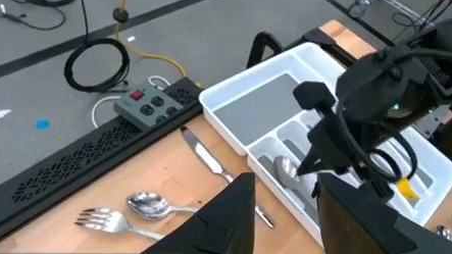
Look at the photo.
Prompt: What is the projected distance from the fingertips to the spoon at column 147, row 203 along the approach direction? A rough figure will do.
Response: The spoon at column 147, row 203 is 0.30 meters ahead.

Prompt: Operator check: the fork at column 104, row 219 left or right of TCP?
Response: Going by the photo, left.

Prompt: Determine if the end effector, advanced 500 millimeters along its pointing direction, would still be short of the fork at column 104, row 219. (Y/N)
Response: N.

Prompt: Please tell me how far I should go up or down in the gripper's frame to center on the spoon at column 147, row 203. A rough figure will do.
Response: The gripper should go 0.19 meters down.

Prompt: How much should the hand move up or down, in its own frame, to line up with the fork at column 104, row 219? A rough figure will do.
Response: Move the gripper 0.20 meters down.

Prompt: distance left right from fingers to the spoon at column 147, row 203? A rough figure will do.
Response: I'd say 0.17 meters to the left.

